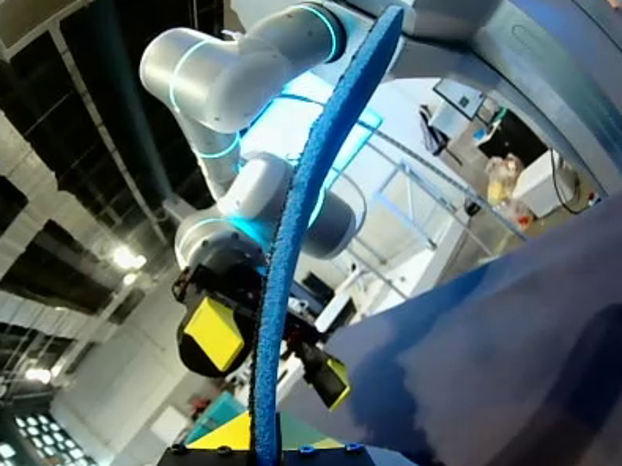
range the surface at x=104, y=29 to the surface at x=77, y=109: 1.370 metres
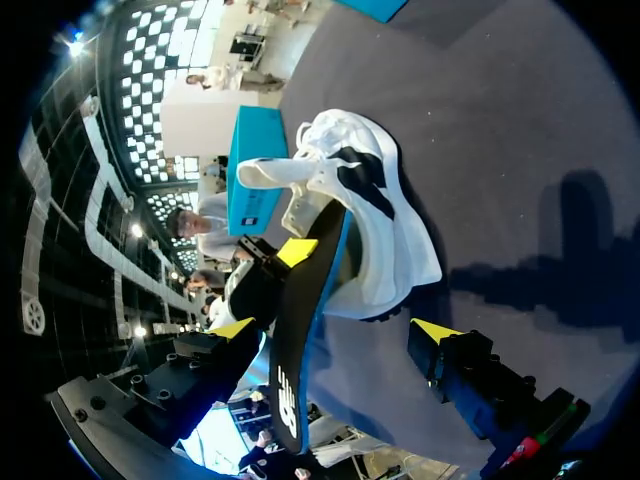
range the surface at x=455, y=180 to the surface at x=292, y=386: 0.215 metres
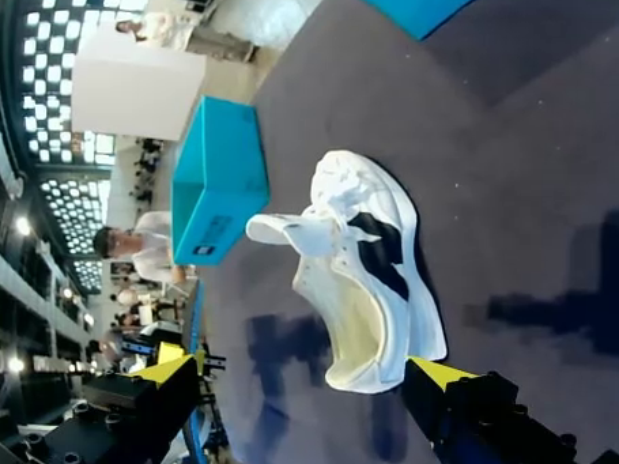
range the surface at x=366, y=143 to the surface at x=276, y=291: 0.318 metres
